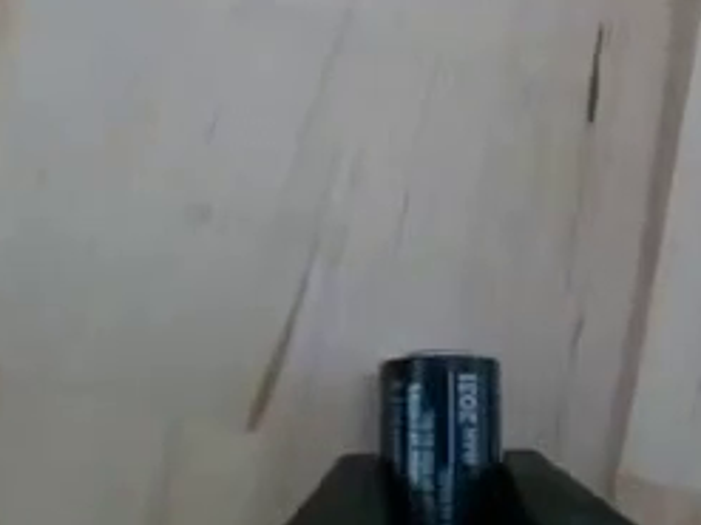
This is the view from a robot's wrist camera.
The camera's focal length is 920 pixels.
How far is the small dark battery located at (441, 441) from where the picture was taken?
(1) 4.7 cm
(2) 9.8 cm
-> 2
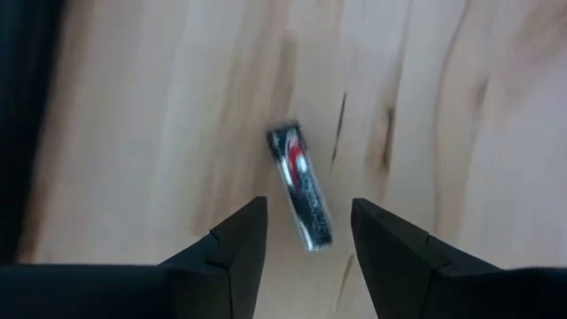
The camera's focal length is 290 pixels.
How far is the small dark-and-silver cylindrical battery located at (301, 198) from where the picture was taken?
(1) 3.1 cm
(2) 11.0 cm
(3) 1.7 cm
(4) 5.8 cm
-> 2
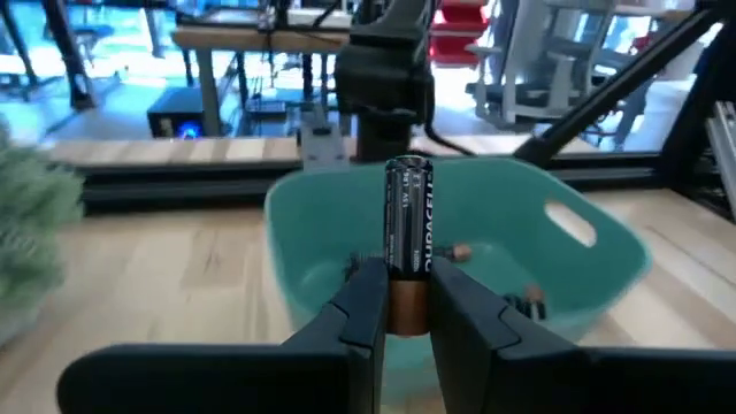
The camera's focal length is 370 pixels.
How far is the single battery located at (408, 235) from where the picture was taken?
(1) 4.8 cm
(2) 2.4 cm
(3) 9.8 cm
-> 3
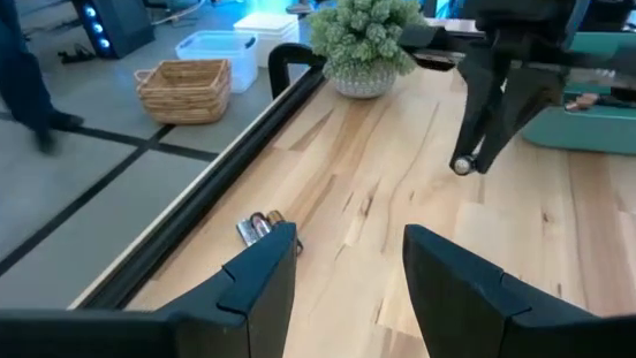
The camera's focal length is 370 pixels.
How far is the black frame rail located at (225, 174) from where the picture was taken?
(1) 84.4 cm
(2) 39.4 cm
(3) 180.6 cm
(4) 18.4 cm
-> 2
